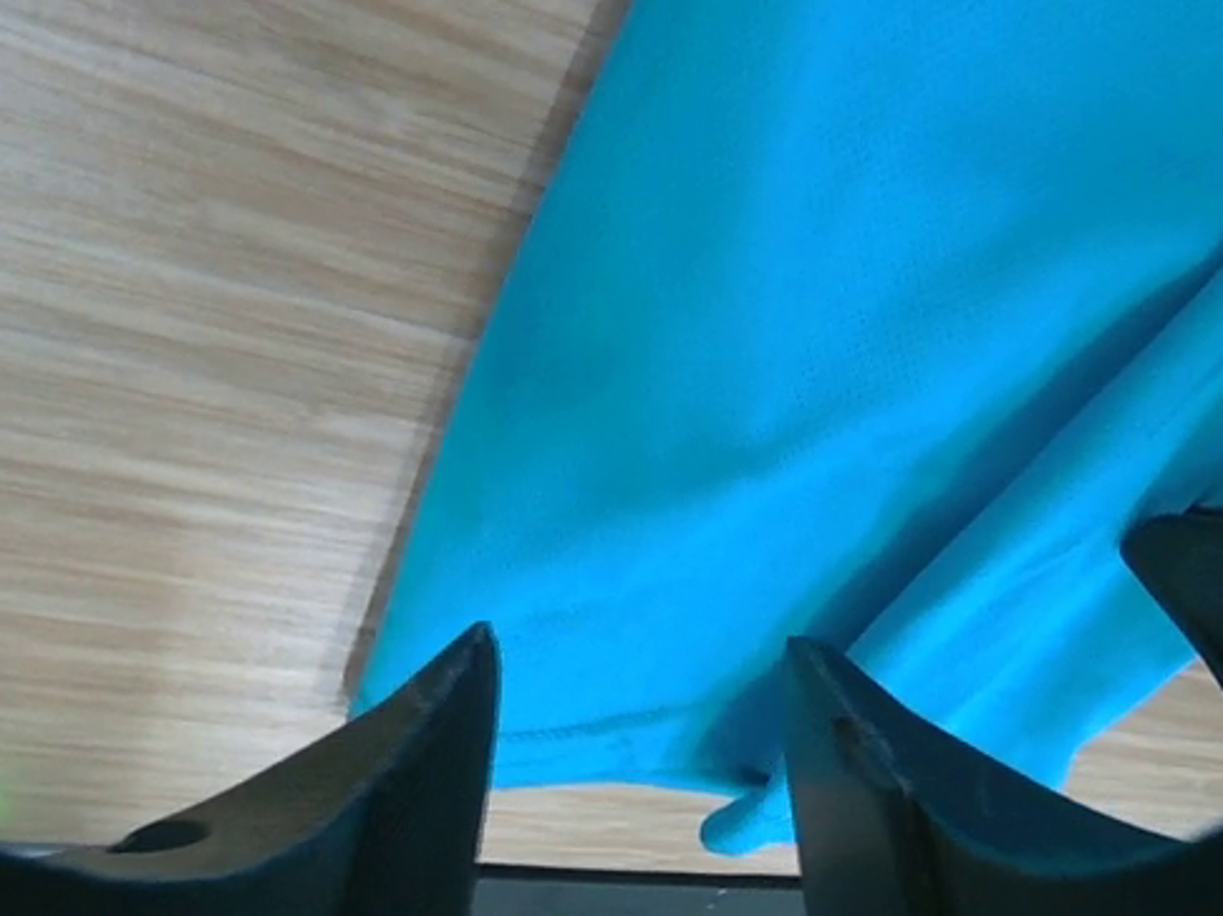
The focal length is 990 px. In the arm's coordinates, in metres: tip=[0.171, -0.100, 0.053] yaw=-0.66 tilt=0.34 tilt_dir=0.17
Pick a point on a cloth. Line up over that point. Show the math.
Cloth: pixel (964, 243)
Spot straight below the gripper: (597, 502)
Gap right in the image ≈ 0.066 m
Gap up in the image ≈ 0.042 m
Image right, in the arm's axes = (cos(yaw), sin(yaw)) = (cos(-0.66), sin(-0.66)) = (0.790, -0.613)
Image up, in the arm's axes = (-sin(yaw), cos(yaw)) = (0.613, 0.790)
Move = gap right * image right + gap up * image up = 0.066 * (0.790, -0.613) + 0.042 * (0.613, 0.790) = (0.078, -0.007) m
Goal = tip + move = (0.171, -0.100) + (0.078, -0.007) = (0.249, -0.107) m
Length of the move = sqrt(0.078^2 + (-0.007)^2) = 0.078 m
Lined up already (within 0.02 m)? 0.078 >= 0.02, so no
